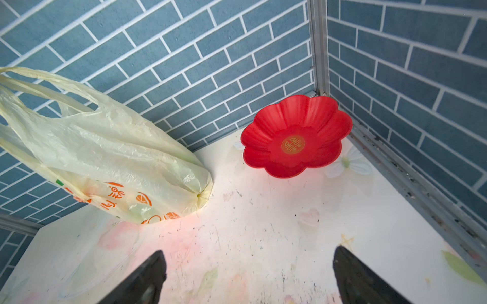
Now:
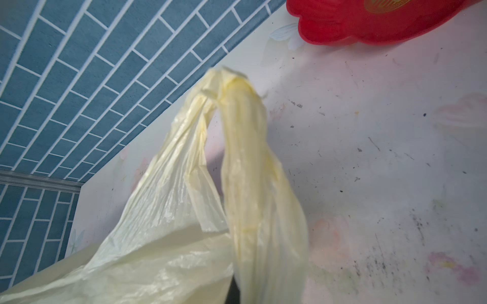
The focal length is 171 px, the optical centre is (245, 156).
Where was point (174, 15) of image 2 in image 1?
[174, 120]
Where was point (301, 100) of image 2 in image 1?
[242, 192]
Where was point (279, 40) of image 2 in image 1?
[238, 148]
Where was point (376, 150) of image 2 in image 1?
[272, 232]
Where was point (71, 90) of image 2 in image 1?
hidden
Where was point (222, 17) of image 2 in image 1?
[206, 125]
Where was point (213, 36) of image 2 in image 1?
[198, 133]
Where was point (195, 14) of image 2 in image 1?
[189, 121]
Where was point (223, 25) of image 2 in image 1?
[206, 129]
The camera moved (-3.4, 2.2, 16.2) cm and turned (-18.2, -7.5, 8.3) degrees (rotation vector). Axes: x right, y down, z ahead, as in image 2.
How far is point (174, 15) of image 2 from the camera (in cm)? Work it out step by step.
Same point in image 1: (174, 120)
Lens distortion: small, but non-square pixels can throw off triangulation
Estimated depth ≈ 35.0 cm
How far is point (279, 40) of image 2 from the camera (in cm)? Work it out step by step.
Same point in image 1: (238, 148)
Lens distortion: small, but non-square pixels can throw off triangulation
Estimated depth ≈ 32.7 cm
